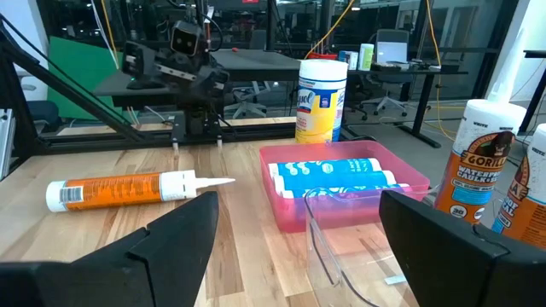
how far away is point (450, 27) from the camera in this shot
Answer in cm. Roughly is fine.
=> Estimated at 443cm.
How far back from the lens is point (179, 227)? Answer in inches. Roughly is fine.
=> Roughly 3in.
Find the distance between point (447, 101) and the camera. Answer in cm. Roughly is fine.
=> Close to 478cm.
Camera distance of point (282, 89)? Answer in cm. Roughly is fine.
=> Depth: 374cm.
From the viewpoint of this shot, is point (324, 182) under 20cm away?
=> No
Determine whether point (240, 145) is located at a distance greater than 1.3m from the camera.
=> No
